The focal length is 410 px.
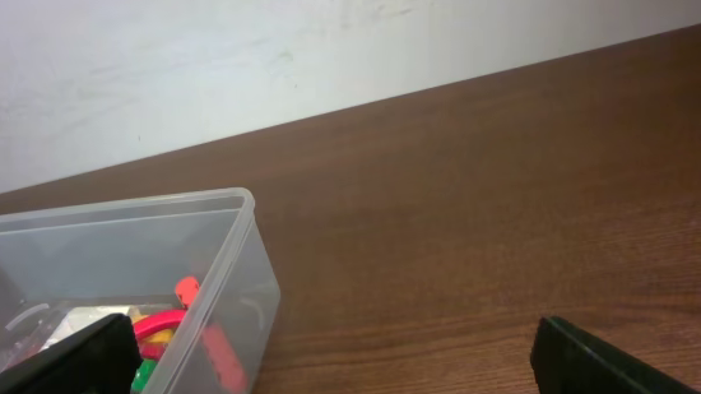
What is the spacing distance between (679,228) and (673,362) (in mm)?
114

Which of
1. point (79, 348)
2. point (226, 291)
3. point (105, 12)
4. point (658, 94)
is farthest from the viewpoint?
point (105, 12)

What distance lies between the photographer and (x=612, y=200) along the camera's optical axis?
34.4 centimetres

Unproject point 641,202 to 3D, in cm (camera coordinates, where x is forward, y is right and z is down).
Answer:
(33.6, 23.0, 0.4)

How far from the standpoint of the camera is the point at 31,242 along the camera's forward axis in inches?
13.96

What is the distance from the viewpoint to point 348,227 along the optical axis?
39.2 centimetres

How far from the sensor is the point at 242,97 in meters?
0.599

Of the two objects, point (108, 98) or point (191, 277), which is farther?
point (108, 98)

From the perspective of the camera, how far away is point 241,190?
288mm

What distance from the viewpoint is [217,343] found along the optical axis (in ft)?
0.750

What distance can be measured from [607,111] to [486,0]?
0.699ft

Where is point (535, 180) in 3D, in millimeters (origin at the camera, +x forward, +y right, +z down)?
(387, 170, -15)

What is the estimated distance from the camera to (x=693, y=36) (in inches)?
21.46

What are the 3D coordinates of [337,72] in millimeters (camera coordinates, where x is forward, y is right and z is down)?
(585, -20, -179)

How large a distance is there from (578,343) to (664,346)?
8.64 inches

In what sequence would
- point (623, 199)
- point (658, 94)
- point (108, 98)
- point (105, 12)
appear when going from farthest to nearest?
point (108, 98) > point (105, 12) > point (658, 94) > point (623, 199)

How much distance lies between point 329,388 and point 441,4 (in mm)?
484

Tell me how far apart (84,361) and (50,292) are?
40.9 centimetres

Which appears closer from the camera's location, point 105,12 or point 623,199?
point 623,199

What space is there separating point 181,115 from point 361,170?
0.318 m

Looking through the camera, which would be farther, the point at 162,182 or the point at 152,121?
the point at 152,121

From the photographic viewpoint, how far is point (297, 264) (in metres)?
0.366

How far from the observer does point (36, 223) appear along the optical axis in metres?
0.343
